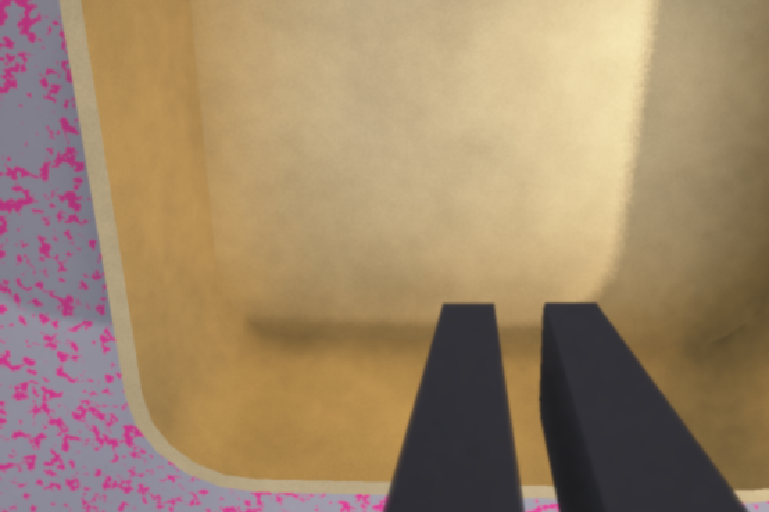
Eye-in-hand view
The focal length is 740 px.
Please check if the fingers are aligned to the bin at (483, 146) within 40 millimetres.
Yes.

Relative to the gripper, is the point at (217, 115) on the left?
Yes.

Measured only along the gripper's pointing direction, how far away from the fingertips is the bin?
187 millimetres.

